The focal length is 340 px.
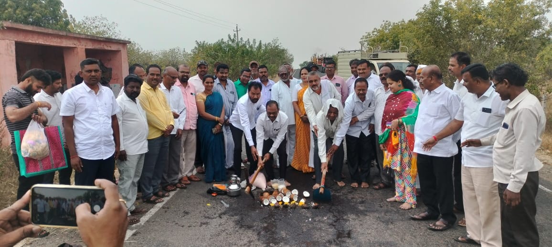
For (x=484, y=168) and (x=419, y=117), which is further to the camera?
(x=419, y=117)

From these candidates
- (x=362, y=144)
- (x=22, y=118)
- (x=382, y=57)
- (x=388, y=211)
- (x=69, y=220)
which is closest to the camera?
(x=69, y=220)

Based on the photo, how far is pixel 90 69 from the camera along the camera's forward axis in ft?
12.2

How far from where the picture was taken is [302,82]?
248 inches

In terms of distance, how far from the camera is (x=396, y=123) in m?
4.64

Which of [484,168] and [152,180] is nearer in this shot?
[484,168]

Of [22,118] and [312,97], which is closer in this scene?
[22,118]

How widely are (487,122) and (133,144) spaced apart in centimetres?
397

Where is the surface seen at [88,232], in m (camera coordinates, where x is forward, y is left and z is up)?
(1.19, 0.65, -0.38)

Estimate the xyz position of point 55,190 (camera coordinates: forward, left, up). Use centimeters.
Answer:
(129, 83, -25)

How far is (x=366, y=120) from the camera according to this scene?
547 cm

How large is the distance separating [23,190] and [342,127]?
13.6 feet

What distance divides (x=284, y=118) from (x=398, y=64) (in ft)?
25.3

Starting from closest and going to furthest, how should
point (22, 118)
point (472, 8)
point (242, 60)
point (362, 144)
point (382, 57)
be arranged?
point (22, 118) < point (362, 144) < point (472, 8) < point (382, 57) < point (242, 60)

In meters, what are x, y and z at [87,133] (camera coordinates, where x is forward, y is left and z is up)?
(3.76, 2.07, -0.10)

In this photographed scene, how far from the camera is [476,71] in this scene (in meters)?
3.31

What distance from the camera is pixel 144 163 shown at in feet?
15.8

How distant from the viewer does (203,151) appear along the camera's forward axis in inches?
230

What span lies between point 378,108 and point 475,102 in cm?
204

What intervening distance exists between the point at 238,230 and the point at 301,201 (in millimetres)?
1068

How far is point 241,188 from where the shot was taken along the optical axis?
17.4 ft

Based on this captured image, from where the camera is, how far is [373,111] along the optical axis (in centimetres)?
543

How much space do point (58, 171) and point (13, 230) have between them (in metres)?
3.08
